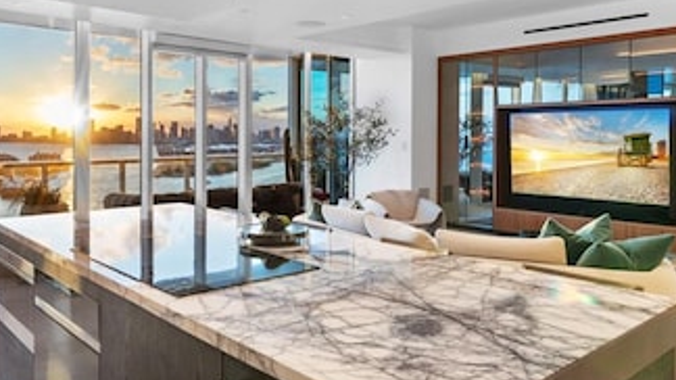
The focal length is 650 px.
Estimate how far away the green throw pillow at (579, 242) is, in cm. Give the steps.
Edges: (538, 235), (612, 230)
Physical size ≈ 37.1 cm
Size in pixels = sqrt((612 - 538)^2 + (235 - 230)^2) = 74 px
Distance = focal length * physical size / size in pixels = 650 * 37.1 / 74 = 325.9 cm
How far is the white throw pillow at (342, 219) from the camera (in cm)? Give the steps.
Edges: (322, 215), (364, 223)
Physical size ≈ 28.9 cm
Size in pixels = sqrt((364 - 322)^2 + (223 - 215)^2) = 43 px
Distance = focal length * physical size / size in pixels = 650 * 28.9 / 43 = 436.9 cm
